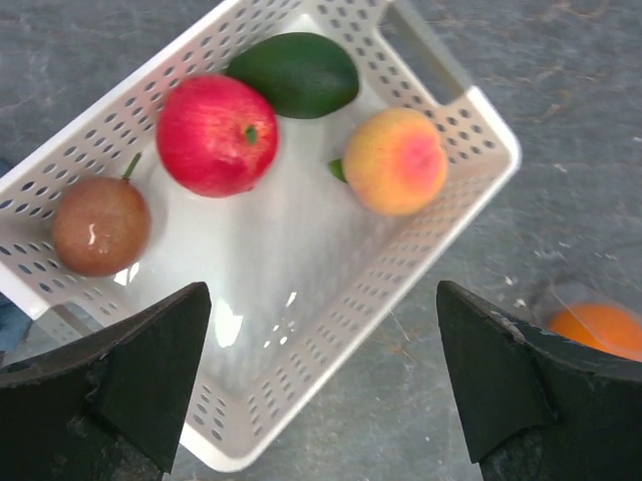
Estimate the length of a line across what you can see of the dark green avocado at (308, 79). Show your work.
True span ≈ 7.2 cm
Endpoints: (260, 42), (342, 106)
Apparent span = sqrt((342 - 260)^2 + (106 - 42)^2) = 104 px
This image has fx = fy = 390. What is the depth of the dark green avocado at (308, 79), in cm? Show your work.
Depth = focal length * true span / apparent span = 390 * 7.2 / 104 = 27.0 cm
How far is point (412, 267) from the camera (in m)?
0.267
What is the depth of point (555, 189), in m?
0.388
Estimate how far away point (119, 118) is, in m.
0.234
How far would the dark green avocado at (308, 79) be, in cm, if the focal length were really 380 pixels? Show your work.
Depth = focal length * true span / apparent span = 380 * 7.2 / 104 = 26.3 cm
